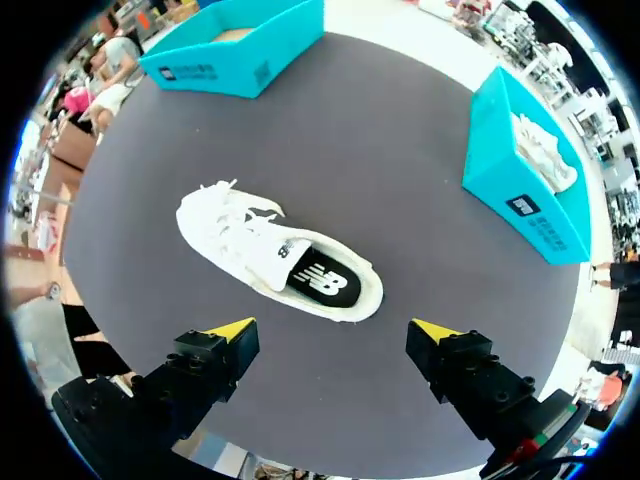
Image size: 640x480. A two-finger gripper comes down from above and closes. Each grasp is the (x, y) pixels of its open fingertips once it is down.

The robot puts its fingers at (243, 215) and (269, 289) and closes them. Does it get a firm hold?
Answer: No

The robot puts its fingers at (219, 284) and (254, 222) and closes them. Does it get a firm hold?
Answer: No

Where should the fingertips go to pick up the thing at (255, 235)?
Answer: [[237, 285], [275, 217]]

